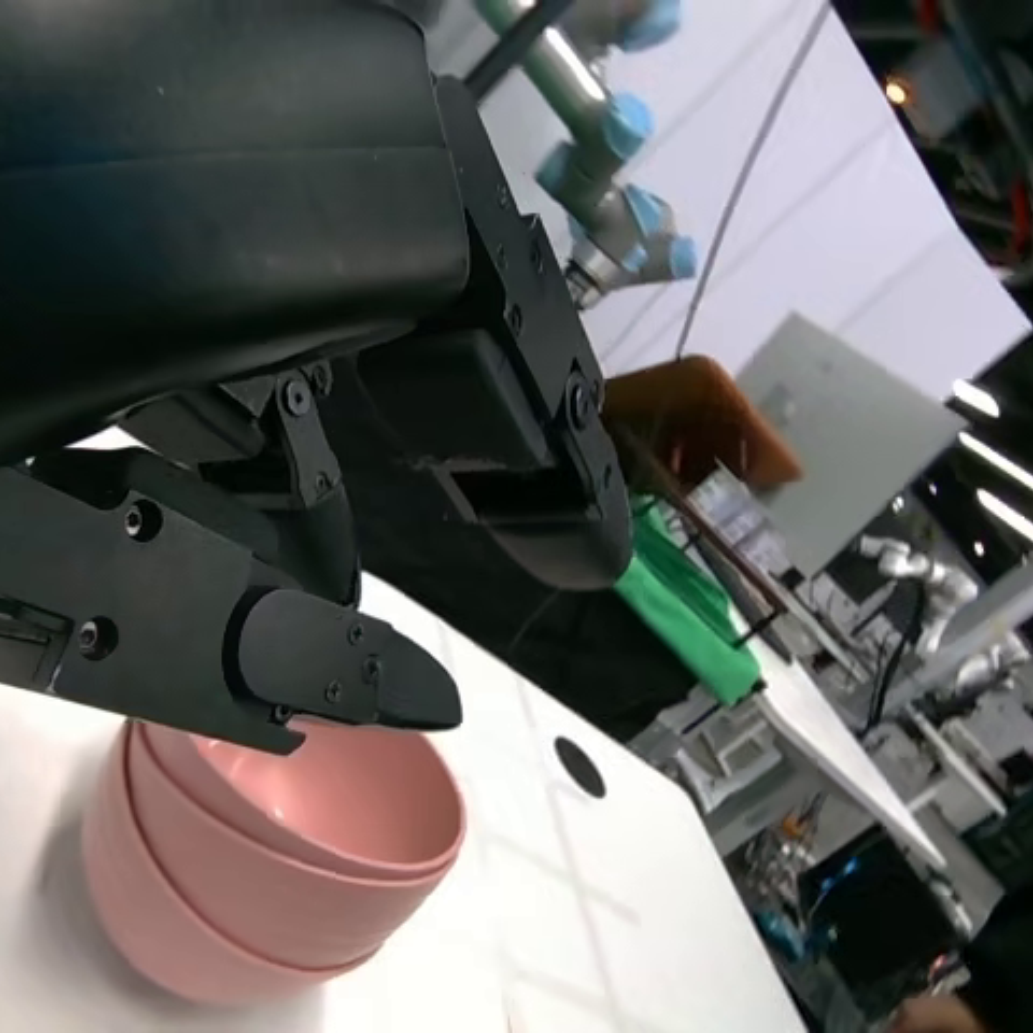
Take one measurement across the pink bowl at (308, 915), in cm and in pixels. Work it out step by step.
Physical size ≈ 8.4 cm
Edge pixels: (135, 811), (394, 927)
Size in the image = √((394 - 135)² + (927 - 811)²) = 284 px
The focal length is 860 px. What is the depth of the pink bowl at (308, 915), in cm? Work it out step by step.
Distance = focal length × physical size / size in the image = 860 × 8.4 / 284 = 25.4 cm
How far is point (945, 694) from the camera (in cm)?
281.6
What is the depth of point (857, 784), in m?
1.316
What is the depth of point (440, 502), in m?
0.902
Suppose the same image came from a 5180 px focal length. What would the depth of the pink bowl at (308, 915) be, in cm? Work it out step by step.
Distance = focal length × physical size / size in the image = 5180 × 8.4 / 284 = 153.2 cm
